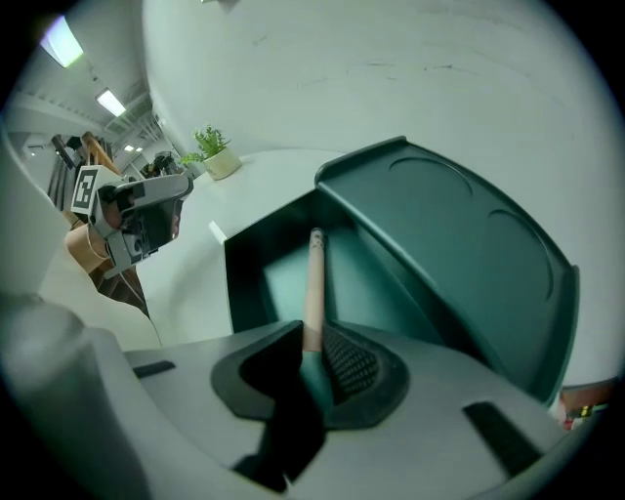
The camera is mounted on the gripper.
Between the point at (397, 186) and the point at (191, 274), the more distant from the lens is the point at (191, 274).
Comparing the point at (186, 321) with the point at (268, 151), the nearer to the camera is the point at (186, 321).
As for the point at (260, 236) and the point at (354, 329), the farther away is the point at (260, 236).
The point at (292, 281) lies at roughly 15.8 cm from the camera.
